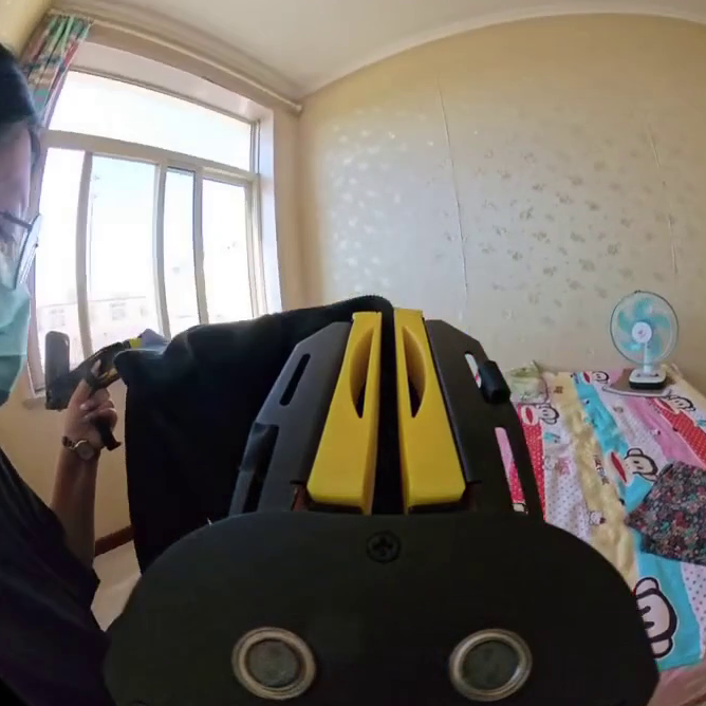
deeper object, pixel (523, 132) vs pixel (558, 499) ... Pixel (523, 132).
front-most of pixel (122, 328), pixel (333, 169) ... Pixel (122, 328).
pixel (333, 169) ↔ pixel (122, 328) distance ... 1.7 metres.
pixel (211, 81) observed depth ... 1.3 metres.
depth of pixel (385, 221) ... 1.8 metres.
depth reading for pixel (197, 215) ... 1.6 metres.
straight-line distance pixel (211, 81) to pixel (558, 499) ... 2.8 metres.
